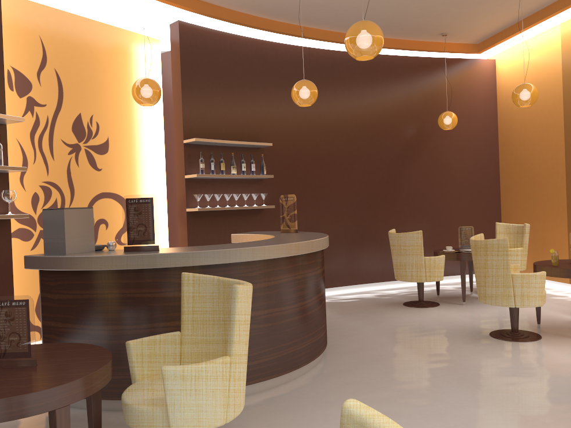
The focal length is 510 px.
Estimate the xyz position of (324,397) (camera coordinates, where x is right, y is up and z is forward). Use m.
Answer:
(0.28, -1.32, 3.70)

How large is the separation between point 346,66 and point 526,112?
9.78 feet

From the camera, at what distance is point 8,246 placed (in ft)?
15.3

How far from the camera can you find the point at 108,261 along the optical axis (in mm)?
3485

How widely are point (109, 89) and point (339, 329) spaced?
4114 millimetres

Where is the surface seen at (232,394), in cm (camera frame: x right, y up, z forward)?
(-25, -88, 249)

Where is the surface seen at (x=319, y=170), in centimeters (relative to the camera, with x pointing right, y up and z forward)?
(52, 67, 785)

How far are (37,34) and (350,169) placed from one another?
4.68 meters

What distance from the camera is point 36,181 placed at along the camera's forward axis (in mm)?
5708

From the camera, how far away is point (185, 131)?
6496mm

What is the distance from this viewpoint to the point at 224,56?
6949 mm

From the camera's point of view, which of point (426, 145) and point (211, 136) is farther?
point (426, 145)

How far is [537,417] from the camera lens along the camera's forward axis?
322 centimetres

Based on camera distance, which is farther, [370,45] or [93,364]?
[370,45]

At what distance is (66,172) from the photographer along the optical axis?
5.99 m

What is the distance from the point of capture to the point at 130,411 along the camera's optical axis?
8.06ft

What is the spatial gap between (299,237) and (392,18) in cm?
427

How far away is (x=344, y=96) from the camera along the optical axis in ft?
26.4

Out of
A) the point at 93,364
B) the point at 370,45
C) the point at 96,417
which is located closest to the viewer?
the point at 93,364

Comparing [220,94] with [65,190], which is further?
[220,94]

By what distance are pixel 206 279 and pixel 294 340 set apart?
4.36ft

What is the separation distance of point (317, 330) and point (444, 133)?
545 centimetres

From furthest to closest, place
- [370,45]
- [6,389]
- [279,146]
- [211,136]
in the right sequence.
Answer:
[279,146] → [211,136] → [370,45] → [6,389]
